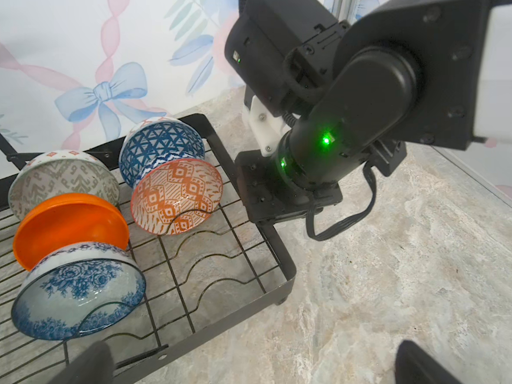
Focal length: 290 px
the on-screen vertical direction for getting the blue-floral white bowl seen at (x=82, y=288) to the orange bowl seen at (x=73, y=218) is up
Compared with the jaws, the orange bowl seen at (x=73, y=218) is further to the left in the image.
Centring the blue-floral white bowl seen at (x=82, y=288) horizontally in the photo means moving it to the right.
